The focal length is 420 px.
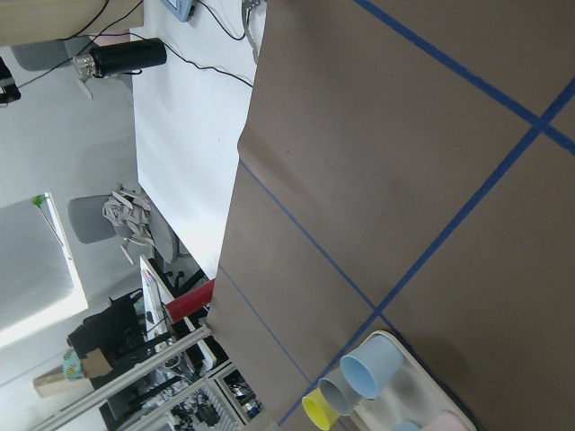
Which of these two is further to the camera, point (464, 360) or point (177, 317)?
point (177, 317)

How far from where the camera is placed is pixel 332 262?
0.738 metres

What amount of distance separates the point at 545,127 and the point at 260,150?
48.6cm

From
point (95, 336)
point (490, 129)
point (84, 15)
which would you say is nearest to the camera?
point (490, 129)

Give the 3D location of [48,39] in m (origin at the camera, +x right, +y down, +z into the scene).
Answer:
(-0.608, -0.443, 1.045)

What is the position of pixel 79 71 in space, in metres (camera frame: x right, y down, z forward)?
(-0.536, -0.367, 1.063)

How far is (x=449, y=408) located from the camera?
25.37 inches

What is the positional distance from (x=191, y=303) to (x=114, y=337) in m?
1.042

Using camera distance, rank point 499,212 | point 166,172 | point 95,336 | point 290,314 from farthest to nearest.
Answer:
point 95,336 > point 166,172 > point 290,314 > point 499,212

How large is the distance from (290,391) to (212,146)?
69.7 centimetres

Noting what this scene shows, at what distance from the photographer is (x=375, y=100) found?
0.530m

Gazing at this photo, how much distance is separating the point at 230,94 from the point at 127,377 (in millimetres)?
906

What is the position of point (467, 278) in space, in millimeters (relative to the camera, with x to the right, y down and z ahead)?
(228, 82, 528)

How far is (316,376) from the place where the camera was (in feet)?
3.141

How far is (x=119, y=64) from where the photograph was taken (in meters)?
1.082

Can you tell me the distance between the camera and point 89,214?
283.2 centimetres

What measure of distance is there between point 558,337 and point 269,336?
0.729 meters

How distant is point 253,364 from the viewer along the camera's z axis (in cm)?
124.4

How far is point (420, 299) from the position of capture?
60.5cm

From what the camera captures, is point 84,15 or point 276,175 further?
point 84,15

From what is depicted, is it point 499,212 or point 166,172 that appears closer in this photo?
point 499,212

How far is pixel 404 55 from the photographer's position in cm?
47.5

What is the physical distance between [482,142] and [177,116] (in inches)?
38.37
